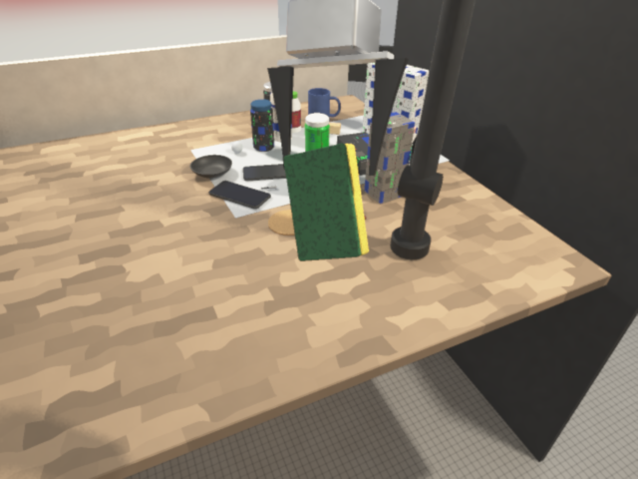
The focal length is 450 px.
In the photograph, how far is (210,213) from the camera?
3.441ft

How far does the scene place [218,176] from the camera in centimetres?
115.8

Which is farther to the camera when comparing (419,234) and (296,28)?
(419,234)

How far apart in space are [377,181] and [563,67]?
51.4 centimetres

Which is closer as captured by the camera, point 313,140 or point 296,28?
point 296,28

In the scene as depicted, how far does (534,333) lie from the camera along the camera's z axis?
1357 mm

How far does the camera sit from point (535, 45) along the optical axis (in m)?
1.113

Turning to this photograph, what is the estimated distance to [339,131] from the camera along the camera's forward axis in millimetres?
1390

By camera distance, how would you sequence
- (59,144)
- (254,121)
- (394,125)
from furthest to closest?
(59,144)
(254,121)
(394,125)

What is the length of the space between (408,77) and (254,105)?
42.4 cm

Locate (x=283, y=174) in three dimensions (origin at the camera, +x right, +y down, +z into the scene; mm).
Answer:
(-93, -172, 1181)

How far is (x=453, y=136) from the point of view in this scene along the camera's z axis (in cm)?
147.6

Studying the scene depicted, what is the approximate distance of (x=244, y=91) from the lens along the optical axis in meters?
1.570

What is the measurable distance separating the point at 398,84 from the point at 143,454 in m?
0.558

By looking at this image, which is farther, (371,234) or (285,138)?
(371,234)

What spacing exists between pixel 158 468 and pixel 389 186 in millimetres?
1171

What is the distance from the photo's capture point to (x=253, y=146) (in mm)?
1299

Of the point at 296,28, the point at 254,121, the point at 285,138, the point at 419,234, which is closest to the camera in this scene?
the point at 296,28

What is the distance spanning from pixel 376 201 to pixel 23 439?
0.816m

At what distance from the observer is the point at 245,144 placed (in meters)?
1.337

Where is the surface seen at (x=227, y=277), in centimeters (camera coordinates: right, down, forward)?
(-17.8, 7.5, 87.3)

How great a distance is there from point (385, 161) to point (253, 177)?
354mm

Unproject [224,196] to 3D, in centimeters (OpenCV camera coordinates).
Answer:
(-22.9, -10.6, 109.1)
